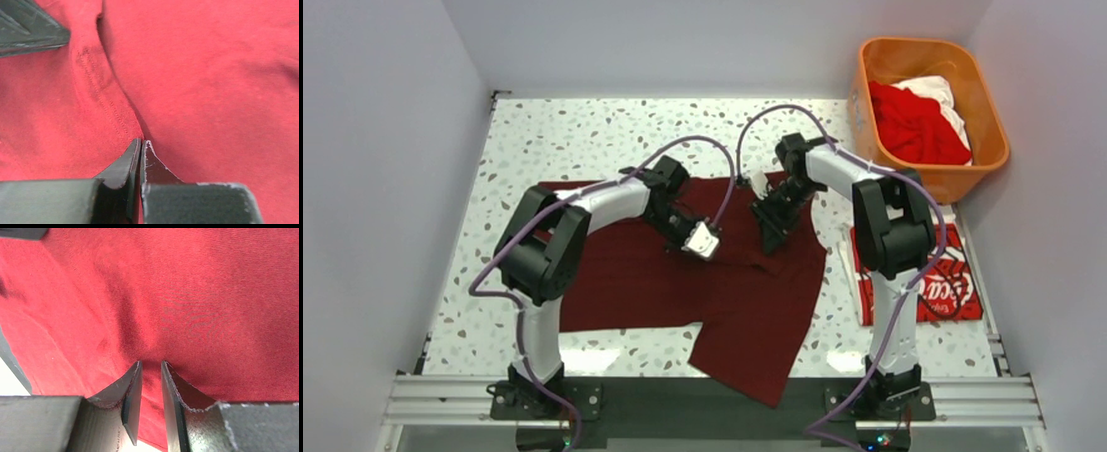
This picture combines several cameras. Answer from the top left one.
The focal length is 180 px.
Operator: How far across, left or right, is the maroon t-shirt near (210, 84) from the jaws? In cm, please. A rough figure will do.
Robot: Right: 6 cm.
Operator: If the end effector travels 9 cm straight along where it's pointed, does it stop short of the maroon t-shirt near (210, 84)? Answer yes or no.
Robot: No.
